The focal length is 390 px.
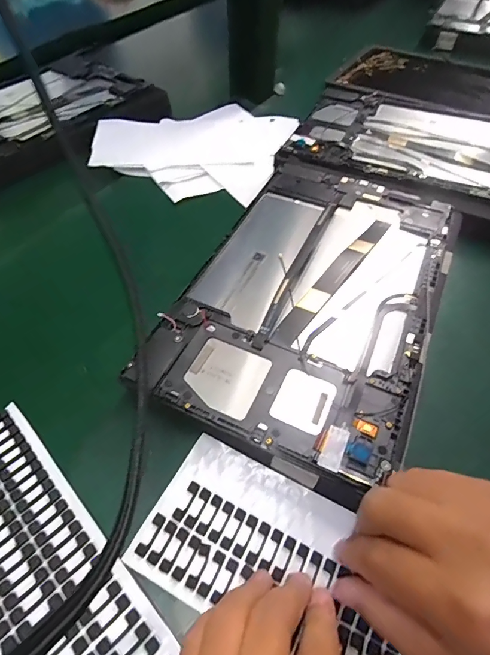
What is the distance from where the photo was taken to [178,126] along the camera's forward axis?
421 millimetres

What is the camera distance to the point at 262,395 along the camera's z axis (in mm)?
213

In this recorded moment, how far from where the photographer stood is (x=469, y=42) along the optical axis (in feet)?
1.83

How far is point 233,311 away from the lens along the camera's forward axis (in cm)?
24.7

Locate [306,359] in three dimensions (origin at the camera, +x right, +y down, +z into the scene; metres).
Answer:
(0.036, 0.018, 0.225)

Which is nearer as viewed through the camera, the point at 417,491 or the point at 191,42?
the point at 417,491

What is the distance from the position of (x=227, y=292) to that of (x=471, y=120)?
34.4 centimetres

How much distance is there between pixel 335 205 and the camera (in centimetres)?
30.4

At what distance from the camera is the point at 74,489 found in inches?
8.14

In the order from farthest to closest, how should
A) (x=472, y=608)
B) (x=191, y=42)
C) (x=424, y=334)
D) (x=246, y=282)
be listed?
(x=191, y=42), (x=246, y=282), (x=424, y=334), (x=472, y=608)

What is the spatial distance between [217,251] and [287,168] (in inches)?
4.57

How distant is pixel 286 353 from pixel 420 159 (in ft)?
0.84

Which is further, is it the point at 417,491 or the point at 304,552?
the point at 304,552

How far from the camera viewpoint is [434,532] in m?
0.14

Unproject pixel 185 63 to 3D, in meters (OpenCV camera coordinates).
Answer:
(-0.203, -0.897, 1.320)

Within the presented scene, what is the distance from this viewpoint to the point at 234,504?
7.96 inches

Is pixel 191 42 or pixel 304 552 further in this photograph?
pixel 191 42

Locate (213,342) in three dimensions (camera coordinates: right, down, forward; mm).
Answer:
(-19, 9, 233)

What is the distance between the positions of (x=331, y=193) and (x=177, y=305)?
0.16m

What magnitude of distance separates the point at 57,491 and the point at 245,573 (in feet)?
0.34

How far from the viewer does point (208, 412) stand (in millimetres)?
207

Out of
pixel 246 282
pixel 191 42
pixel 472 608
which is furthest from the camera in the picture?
pixel 191 42

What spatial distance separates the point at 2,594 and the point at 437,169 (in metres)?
0.41
